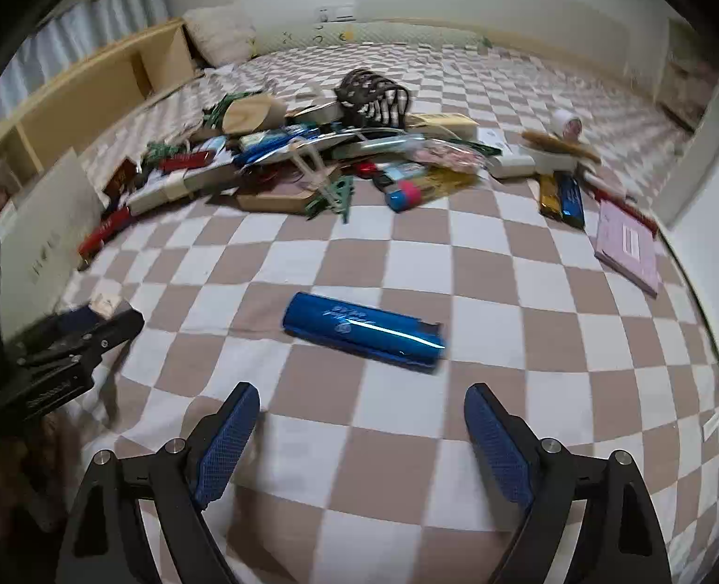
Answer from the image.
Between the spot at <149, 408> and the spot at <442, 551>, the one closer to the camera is the spot at <442, 551>.
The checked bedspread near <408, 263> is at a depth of 17 centimetres.
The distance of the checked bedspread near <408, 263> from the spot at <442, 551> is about 15 centimetres.
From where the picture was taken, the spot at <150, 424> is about 11 centimetres away.
